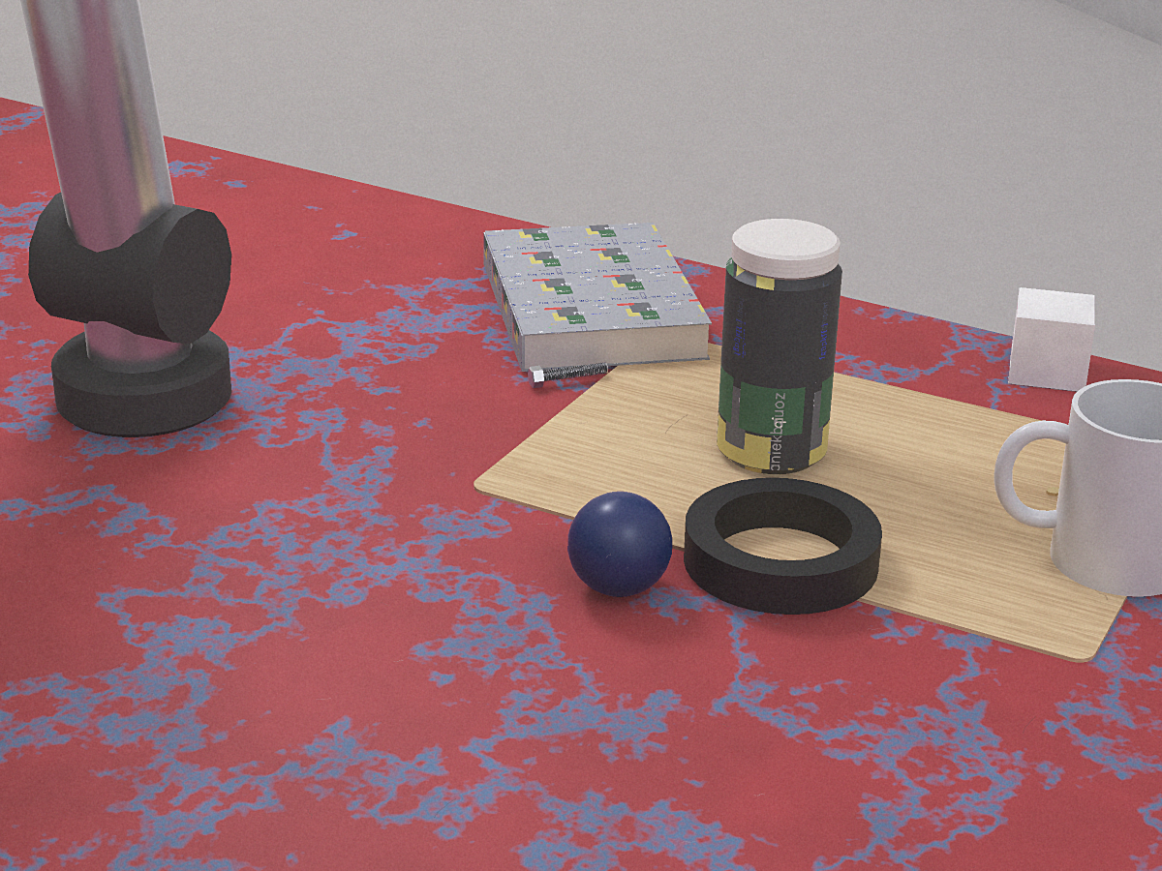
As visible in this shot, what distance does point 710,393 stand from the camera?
49.91 inches

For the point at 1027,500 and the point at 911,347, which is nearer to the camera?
the point at 1027,500

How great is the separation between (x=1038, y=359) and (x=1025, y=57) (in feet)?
12.731

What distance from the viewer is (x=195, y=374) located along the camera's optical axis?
1.207 m

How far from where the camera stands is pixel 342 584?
1056 mm

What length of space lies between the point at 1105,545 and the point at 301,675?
1.424 ft

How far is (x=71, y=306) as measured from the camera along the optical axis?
1.190 m

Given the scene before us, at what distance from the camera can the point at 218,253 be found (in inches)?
47.68

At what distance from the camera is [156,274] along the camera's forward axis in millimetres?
1154

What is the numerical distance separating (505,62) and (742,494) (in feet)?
12.729

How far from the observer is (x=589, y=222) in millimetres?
3874

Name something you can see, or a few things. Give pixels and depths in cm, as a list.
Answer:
- jar (779, 345): 112.4 cm

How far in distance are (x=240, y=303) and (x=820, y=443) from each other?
46.0 centimetres

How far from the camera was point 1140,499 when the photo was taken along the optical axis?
1026mm

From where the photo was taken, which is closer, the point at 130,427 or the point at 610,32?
the point at 130,427

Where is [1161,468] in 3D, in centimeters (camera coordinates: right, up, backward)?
(30.5, -1.8, -101.6)

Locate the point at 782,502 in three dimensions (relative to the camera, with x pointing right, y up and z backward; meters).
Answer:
(0.115, -0.038, -1.105)

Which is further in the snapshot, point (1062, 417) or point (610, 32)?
point (610, 32)
